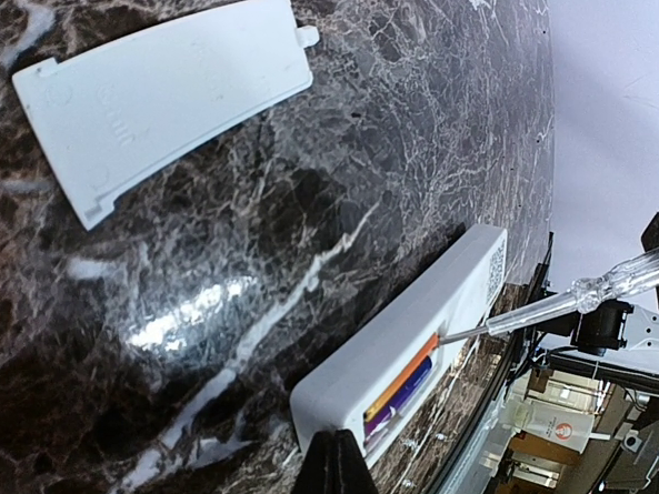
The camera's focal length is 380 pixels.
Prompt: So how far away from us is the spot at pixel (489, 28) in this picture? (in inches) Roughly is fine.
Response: About 8 in.

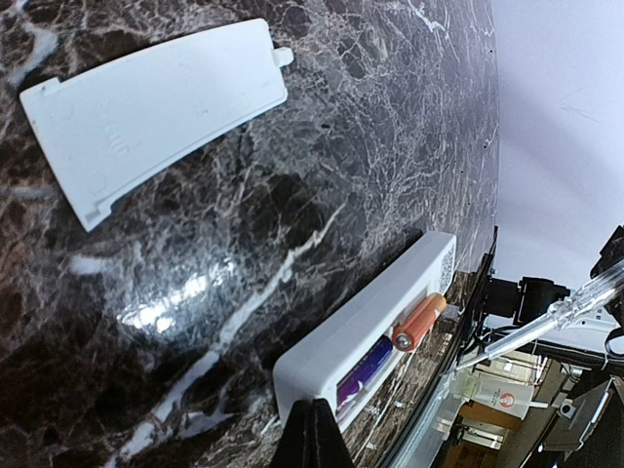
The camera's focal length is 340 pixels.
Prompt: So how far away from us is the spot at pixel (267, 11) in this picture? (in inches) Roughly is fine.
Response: About 3 in.

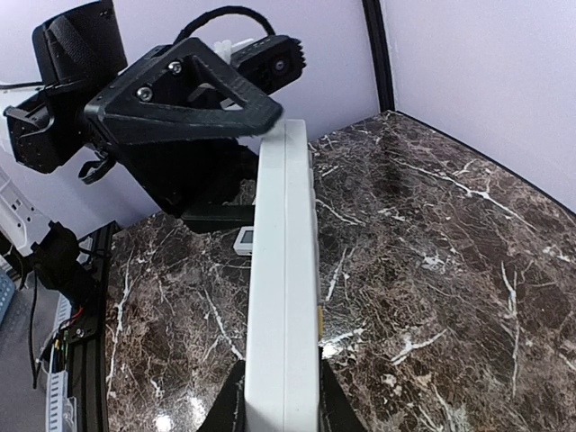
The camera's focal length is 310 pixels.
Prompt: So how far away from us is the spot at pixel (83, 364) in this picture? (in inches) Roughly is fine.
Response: About 14 in.

